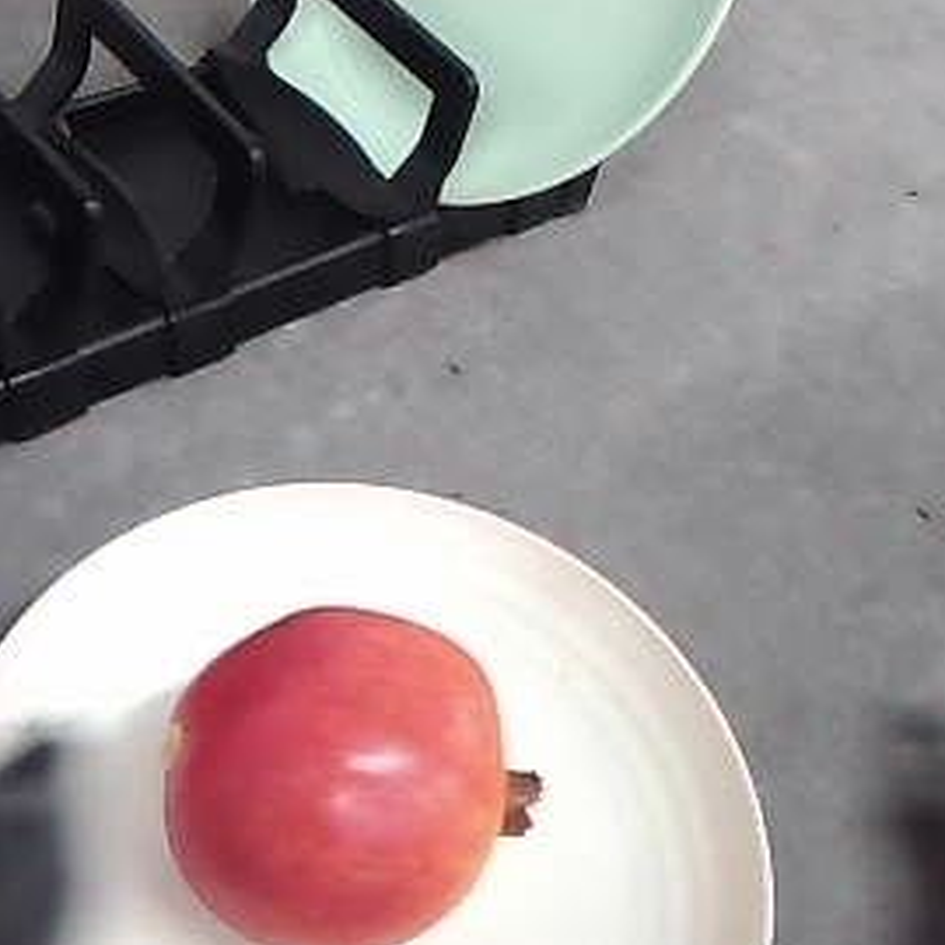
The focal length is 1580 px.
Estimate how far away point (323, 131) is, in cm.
58.1
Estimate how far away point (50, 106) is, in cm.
53.5
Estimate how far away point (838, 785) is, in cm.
45.8
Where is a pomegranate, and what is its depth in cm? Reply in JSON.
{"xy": [344, 796], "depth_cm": 34.3}
